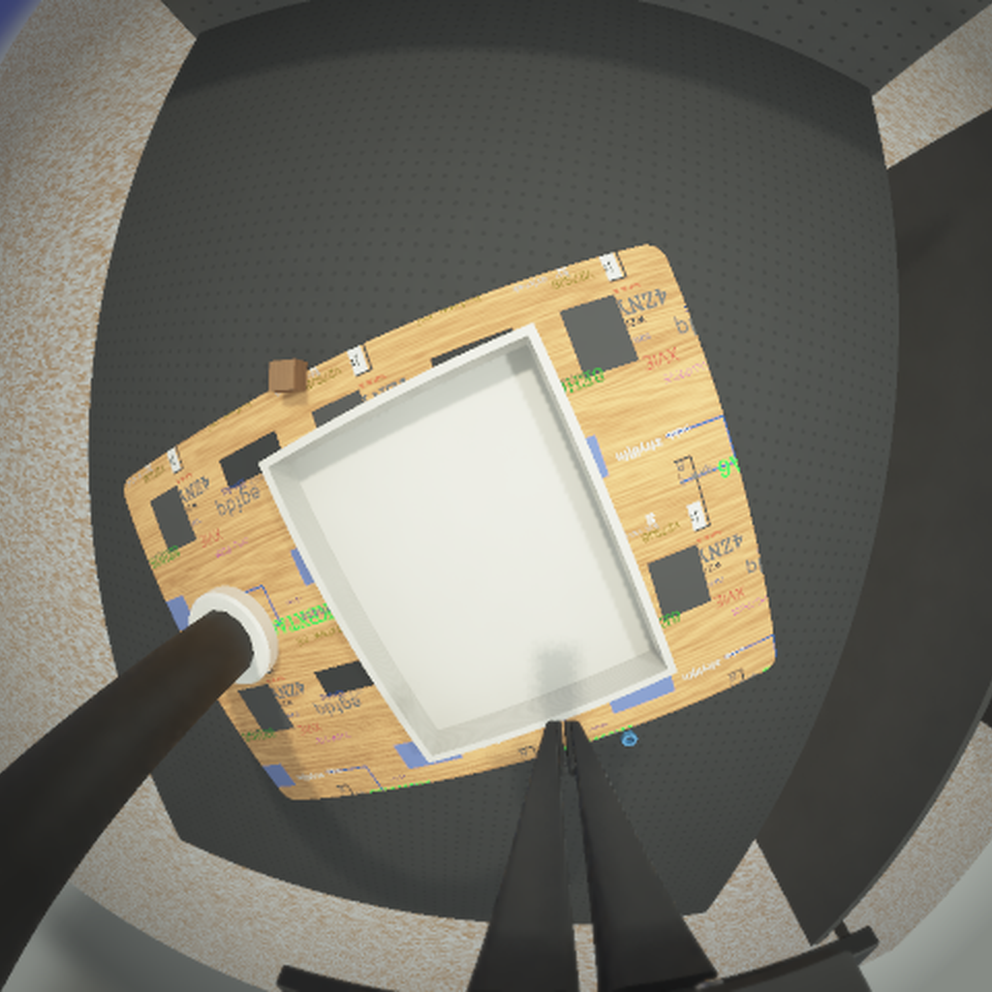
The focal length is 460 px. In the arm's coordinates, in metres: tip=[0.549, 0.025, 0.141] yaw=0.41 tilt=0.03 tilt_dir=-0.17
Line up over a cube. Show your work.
Cube: at (288, 377)
Where the gripper would land: (539, 562)
Offset right in the picture ≈ -0.179 m
Offset up in the picture ≈ 0.140 m
Picture right, in the arm's axes = (cos(yaw), sin(yaw)) = (cos(0.41), sin(0.41)) = (0.917, 0.399)
Picture up, in the arm's axes = (-sin(yaw), cos(yaw)) = (-0.399, 0.917)
Move = offset right × picture right + offset up × picture up = -0.179 × (0.917, 0.399) + 0.140 × (-0.399, 0.917) = (-0.220, 0.057) m
Target = tip + move = (0.549, 0.025) + (-0.220, 0.057) = (0.329, 0.082) m
Length of the move = √((-0.220)² + 0.057²) = 0.227 m
Lined up before the move (within 0.02 m)? 0.227 ≥ 0.02, so no
